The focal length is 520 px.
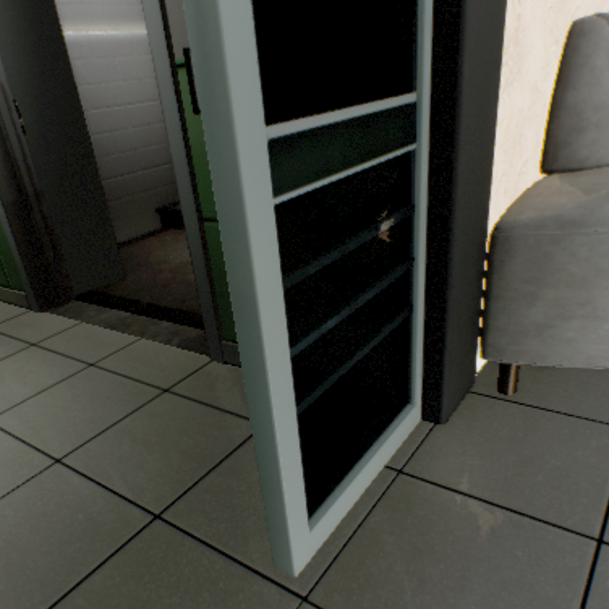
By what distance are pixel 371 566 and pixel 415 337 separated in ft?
2.19

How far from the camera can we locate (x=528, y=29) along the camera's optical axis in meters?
1.78

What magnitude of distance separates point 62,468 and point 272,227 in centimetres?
122

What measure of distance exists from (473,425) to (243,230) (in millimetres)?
1146

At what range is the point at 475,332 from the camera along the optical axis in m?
1.78

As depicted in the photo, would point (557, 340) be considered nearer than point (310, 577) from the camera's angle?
No

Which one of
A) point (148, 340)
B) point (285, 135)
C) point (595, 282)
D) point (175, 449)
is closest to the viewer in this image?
point (285, 135)

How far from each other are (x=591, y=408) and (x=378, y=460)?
75 cm

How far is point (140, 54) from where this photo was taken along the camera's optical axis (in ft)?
14.2

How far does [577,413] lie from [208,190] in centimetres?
145

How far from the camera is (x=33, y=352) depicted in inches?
97.1

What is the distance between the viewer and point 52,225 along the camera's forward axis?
2.98 metres

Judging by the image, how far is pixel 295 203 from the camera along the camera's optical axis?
100cm

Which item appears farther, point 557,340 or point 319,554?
point 557,340

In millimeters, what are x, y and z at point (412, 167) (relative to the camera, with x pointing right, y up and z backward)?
(267, 337, -1403)

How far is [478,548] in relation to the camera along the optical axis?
1213 mm

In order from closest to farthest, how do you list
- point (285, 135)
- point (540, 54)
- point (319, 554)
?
point (285, 135) → point (319, 554) → point (540, 54)

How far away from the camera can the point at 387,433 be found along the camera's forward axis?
1524 mm

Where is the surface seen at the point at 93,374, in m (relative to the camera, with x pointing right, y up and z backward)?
(-0.94, -0.32, -2.19)

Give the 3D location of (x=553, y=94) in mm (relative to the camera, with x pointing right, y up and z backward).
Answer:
(856, 713, -1995)

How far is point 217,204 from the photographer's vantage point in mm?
869

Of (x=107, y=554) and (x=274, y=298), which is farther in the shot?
(x=107, y=554)

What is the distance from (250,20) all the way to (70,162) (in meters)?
2.60
